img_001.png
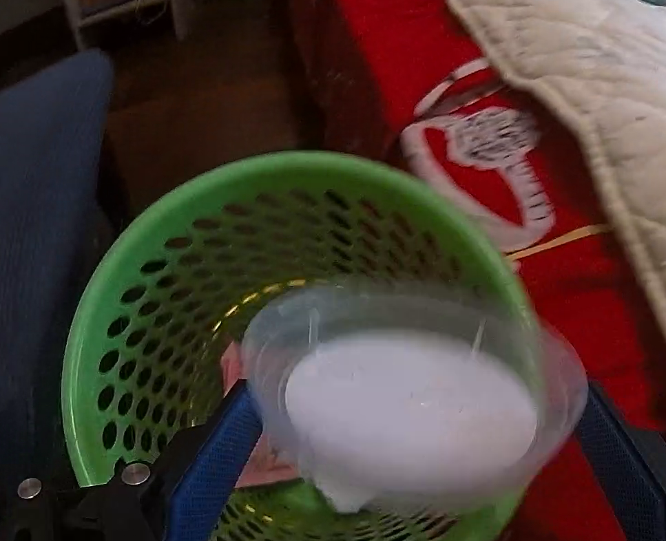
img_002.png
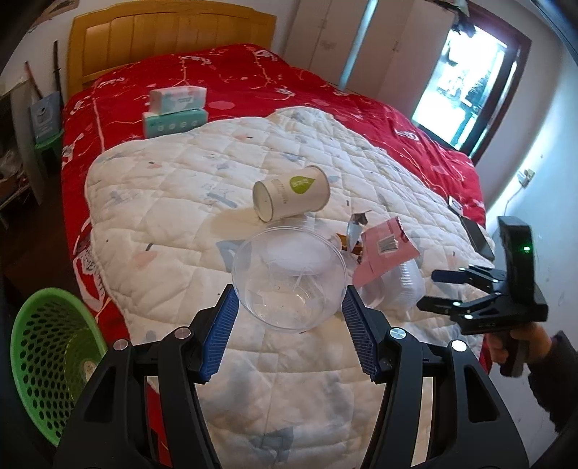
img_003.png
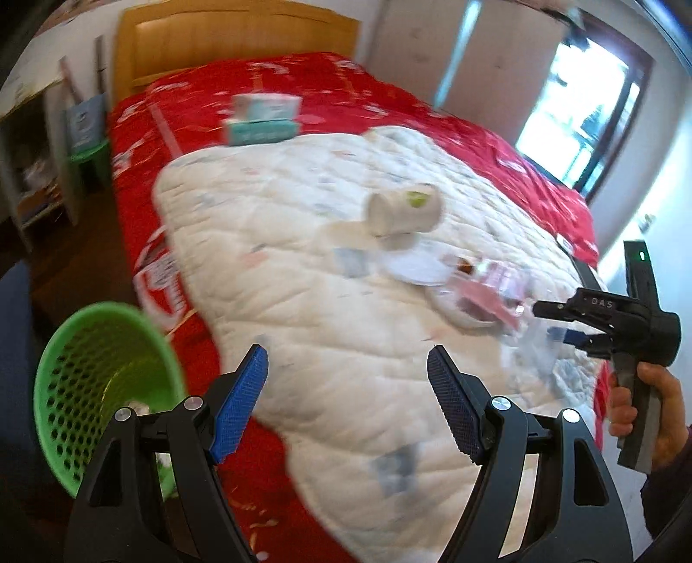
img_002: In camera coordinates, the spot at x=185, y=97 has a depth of 40 cm.
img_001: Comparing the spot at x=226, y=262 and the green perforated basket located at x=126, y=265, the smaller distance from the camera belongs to the green perforated basket located at x=126, y=265.
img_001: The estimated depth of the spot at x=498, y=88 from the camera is 28 cm.
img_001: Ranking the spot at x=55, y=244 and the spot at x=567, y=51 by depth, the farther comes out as the spot at x=55, y=244.
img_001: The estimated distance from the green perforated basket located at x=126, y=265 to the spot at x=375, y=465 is 21 cm.
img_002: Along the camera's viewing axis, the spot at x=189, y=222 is 24 cm out.
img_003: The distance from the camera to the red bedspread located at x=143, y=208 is 37 cm.
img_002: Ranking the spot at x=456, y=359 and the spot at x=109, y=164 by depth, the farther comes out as the spot at x=109, y=164.
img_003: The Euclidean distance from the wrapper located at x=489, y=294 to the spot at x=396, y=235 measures 14 cm.
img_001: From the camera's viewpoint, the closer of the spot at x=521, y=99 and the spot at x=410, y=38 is the spot at x=521, y=99.
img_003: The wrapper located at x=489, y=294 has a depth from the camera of 26 cm.
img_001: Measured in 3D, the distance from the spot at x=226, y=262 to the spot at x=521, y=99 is 25 cm.
